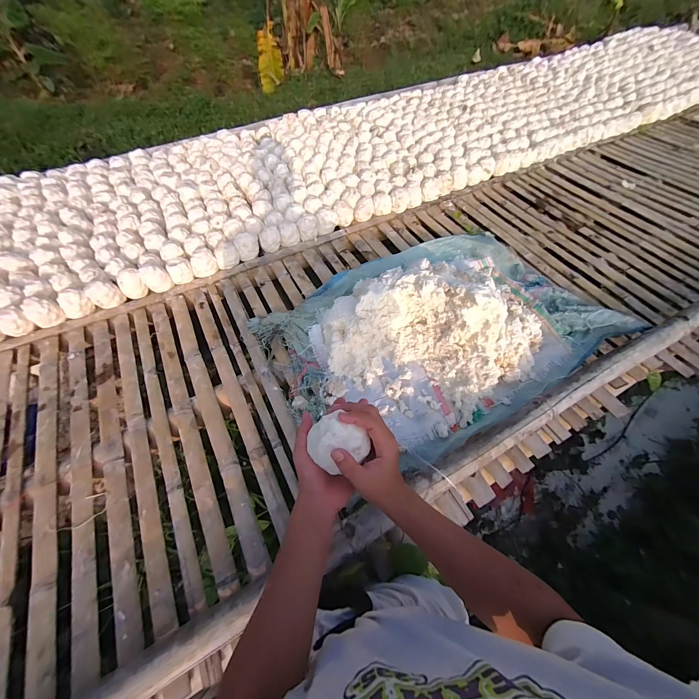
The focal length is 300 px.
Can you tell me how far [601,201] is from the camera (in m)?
1.24

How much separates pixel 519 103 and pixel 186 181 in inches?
69.27

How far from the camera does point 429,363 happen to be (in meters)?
0.85

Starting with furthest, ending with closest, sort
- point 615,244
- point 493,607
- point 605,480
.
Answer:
point 605,480
point 615,244
point 493,607

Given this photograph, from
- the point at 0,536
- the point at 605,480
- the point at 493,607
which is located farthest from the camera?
the point at 605,480

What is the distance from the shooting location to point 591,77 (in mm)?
1741

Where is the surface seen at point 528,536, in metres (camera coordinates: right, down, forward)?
(0.728, 0.760, 1.229)

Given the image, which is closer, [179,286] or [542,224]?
[179,286]

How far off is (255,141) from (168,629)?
176.6cm

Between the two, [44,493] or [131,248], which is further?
[131,248]

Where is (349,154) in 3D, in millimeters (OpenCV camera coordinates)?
(-1, -891, 1381)

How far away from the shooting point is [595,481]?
1313 mm

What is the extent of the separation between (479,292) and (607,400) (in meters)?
0.43

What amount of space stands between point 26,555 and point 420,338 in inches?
38.62

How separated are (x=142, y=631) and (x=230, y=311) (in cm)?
77.0

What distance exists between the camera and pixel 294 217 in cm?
114.4

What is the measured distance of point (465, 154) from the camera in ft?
4.50

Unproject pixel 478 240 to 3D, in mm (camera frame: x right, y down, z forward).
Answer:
(477, -403, 1113)

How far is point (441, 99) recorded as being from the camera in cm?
168.1

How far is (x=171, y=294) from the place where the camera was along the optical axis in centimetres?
101.2

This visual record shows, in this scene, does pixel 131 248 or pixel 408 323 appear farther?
pixel 131 248

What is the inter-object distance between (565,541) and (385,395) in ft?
3.37

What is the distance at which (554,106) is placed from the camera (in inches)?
62.97
